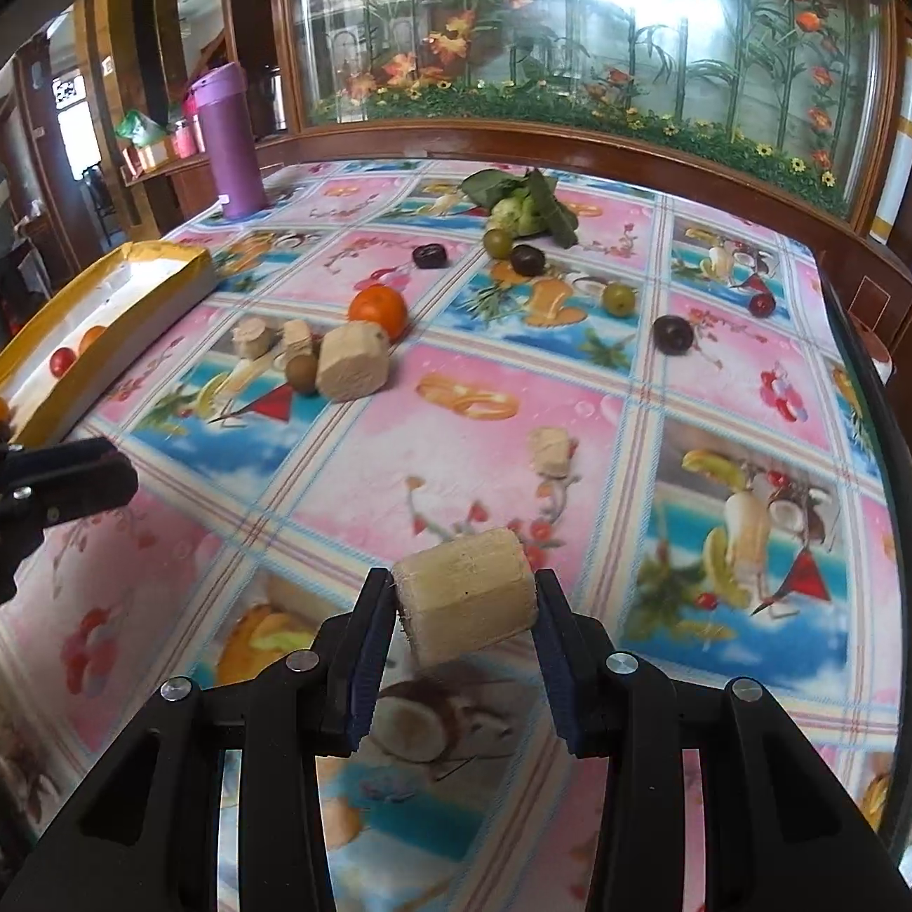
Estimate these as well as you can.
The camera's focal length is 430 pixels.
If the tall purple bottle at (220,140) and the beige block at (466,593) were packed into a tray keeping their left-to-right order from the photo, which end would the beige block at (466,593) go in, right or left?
right

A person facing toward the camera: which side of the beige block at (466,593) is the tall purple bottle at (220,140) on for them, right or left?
right

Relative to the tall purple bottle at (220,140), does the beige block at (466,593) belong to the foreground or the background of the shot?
the foreground

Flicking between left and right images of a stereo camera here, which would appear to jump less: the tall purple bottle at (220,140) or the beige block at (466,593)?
the tall purple bottle

